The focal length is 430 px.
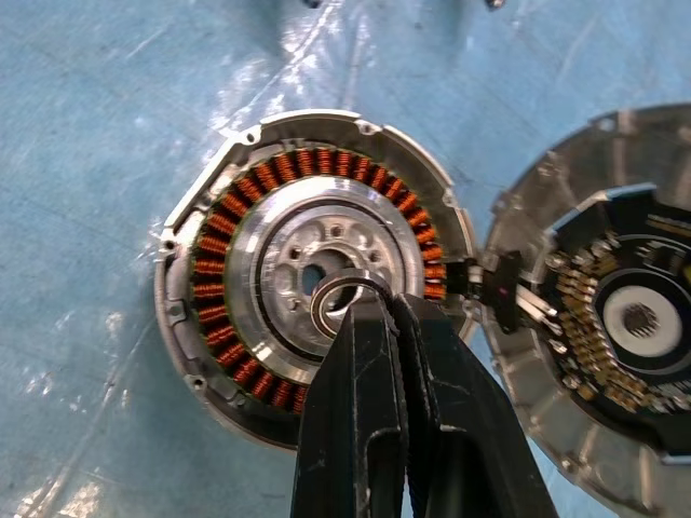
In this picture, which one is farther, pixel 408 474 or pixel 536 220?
pixel 536 220

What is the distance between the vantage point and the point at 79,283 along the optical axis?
4.75 inches

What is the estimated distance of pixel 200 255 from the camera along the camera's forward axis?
0.110 metres

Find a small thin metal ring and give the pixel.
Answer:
(342, 303)

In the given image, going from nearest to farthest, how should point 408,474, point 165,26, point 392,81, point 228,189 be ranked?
point 408,474
point 228,189
point 165,26
point 392,81

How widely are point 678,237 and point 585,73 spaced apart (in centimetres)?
18.0

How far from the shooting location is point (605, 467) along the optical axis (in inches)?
3.88

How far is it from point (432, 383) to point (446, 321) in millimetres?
19

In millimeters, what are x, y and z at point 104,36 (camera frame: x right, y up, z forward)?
(-70, 67, 126)

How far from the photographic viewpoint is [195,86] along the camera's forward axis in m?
0.138

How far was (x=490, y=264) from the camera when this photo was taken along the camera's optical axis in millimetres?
125

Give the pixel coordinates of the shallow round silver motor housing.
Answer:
(310, 284)

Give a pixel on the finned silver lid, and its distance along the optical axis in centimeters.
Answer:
(604, 325), 10.1 centimeters

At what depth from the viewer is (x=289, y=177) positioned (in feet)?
0.374

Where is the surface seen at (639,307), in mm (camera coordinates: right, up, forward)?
(68, -11, 95)

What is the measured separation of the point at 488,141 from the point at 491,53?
43 mm

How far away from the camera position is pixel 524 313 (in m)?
0.117

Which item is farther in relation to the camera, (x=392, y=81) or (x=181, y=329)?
(x=392, y=81)

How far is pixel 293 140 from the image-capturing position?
116mm

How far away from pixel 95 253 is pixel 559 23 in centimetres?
24.4
